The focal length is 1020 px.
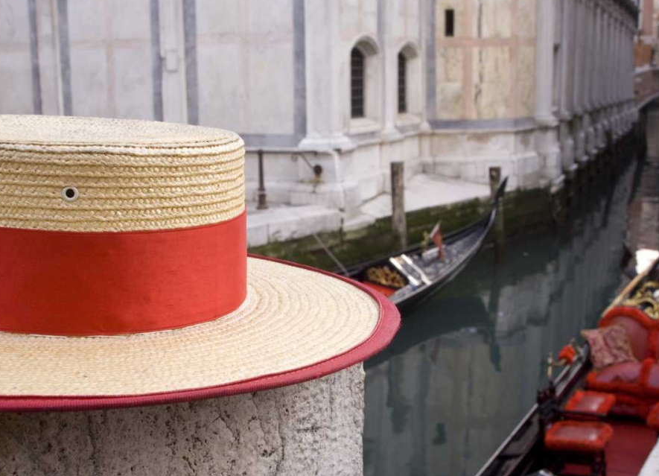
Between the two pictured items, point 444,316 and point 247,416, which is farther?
point 444,316

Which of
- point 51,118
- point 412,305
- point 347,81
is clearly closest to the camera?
point 51,118

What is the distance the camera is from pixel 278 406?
158 centimetres

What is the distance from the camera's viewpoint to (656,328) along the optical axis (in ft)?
17.3

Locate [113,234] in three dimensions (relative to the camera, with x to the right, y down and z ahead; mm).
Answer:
(-322, -6, 1521)

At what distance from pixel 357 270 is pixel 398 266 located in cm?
45

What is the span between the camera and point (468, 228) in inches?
391

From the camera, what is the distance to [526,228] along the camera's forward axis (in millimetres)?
13080

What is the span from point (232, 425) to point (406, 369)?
248 inches

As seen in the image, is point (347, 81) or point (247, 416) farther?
point (347, 81)

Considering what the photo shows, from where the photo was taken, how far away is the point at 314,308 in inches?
71.9

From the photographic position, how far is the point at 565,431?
14.8 ft

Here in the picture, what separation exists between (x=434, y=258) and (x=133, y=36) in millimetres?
3721

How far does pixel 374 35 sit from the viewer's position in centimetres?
1084

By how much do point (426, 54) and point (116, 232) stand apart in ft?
38.0

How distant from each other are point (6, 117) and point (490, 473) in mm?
3126

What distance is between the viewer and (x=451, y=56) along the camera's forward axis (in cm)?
1282

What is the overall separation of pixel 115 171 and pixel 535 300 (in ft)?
29.3

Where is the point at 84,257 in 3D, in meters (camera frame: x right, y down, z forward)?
(-0.36, 0.03, 1.51)

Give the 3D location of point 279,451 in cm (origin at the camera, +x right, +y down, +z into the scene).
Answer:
(-8, 33, 159)

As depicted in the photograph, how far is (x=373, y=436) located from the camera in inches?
249

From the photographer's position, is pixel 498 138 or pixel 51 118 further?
pixel 498 138

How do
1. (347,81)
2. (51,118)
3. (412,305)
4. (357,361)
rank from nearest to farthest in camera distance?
(357,361) < (51,118) < (412,305) < (347,81)
